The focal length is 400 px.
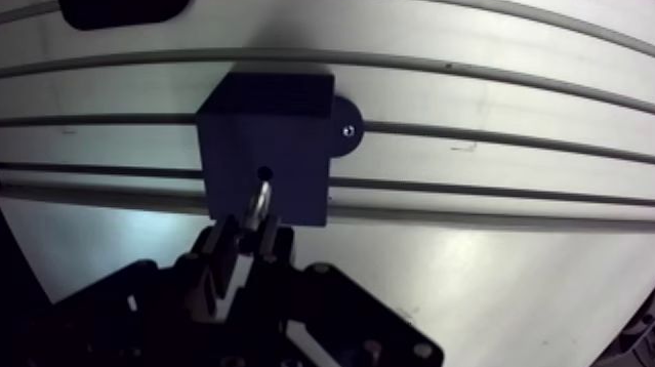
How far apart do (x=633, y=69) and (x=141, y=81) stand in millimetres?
388

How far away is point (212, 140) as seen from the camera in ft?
0.692

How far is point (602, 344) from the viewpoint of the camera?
44.0 centimetres

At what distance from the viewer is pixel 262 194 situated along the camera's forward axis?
0.635 ft

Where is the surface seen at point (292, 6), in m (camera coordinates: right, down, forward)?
(-0.022, -0.114, 0.233)

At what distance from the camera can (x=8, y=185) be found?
321 millimetres

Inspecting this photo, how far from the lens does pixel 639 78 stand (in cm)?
24.0

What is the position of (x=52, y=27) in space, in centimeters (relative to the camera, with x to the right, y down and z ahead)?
(-21.2, -12.3, 23.3)

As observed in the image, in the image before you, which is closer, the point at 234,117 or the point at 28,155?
the point at 234,117

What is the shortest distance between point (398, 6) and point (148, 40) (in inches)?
6.79

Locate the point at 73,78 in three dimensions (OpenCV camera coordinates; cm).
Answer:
(-20.3, -8.5, 25.8)

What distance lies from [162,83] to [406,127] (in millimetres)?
183

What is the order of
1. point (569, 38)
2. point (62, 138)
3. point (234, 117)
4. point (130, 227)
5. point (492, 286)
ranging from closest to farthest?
point (234, 117) < point (569, 38) < point (62, 138) < point (130, 227) < point (492, 286)

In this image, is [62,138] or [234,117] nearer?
[234,117]

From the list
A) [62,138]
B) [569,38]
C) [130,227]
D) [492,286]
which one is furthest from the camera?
[492,286]

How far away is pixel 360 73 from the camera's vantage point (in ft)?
0.849

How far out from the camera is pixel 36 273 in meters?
0.379

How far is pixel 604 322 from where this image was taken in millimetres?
407

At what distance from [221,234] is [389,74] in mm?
164

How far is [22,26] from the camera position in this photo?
0.751 ft

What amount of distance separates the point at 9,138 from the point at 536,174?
0.487m

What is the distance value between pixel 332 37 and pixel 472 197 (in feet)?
0.571

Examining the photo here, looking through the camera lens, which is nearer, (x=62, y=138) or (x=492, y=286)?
(x=62, y=138)
